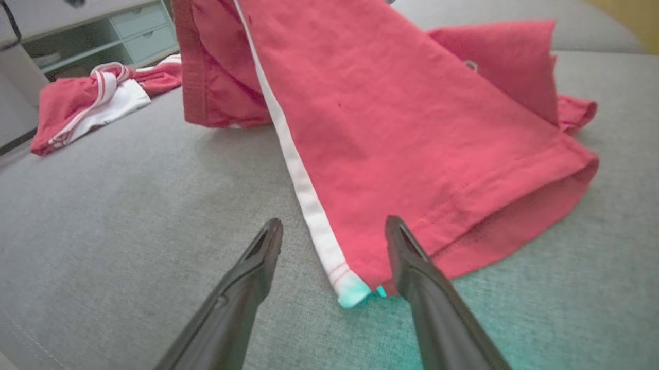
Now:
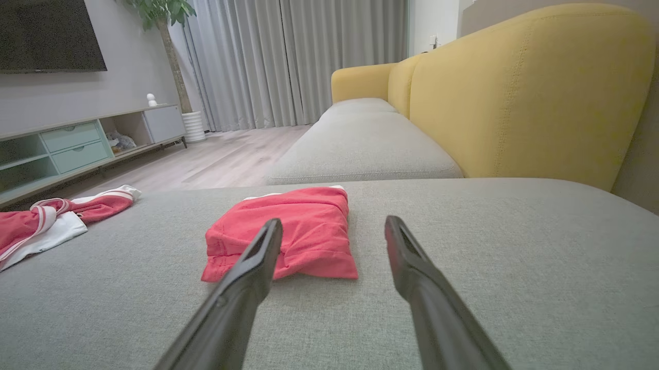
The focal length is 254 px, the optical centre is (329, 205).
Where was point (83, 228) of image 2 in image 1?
[146, 99]
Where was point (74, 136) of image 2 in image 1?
[142, 20]
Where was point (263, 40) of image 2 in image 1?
out of view
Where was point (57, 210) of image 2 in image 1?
[117, 78]
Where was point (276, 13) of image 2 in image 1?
out of view
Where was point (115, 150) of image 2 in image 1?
hidden
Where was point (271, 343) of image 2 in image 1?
hidden
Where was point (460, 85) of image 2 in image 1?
out of view
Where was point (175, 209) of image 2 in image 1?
hidden
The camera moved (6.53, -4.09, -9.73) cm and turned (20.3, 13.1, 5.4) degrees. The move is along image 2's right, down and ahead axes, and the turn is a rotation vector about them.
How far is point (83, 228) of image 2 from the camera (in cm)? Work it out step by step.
In image 1: (146, 99)
Lens distortion: too large to triangulate
Depth ≈ 40.9 cm
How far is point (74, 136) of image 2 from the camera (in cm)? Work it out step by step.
In image 1: (142, 20)
Lens distortion: too large to triangulate
Depth ≈ 181.0 cm
